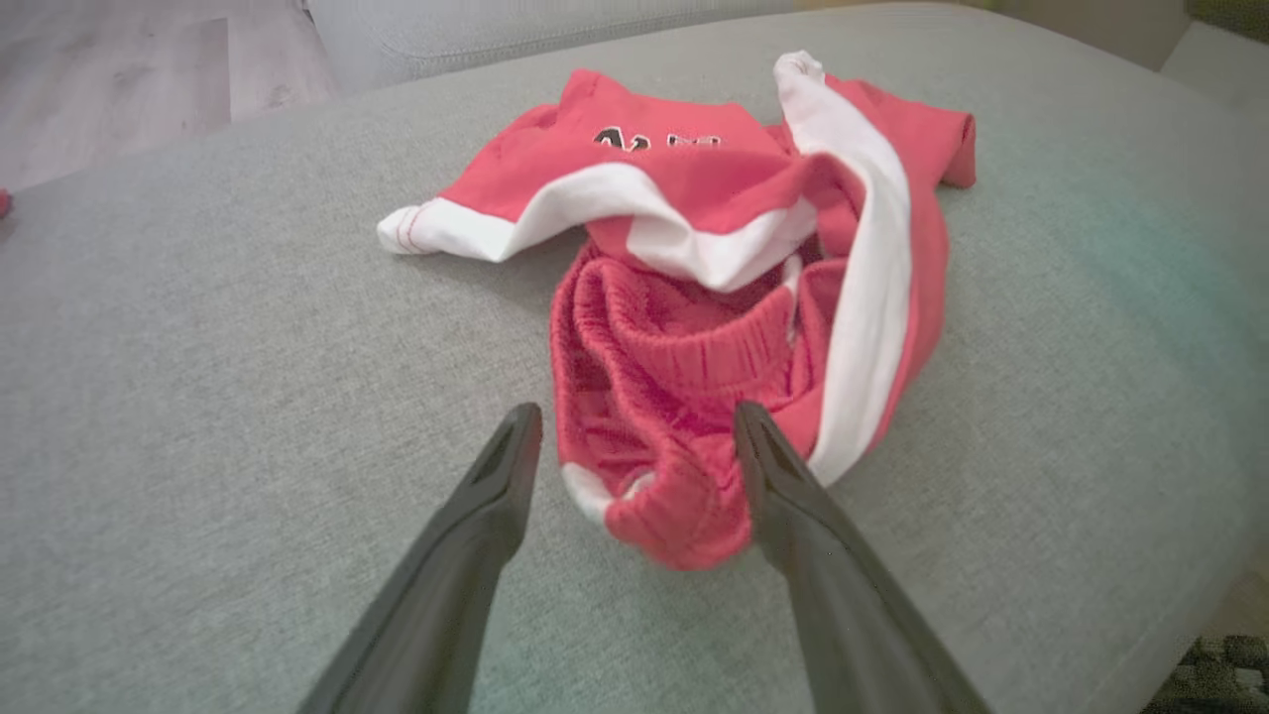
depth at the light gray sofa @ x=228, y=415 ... 14.8 centimetres
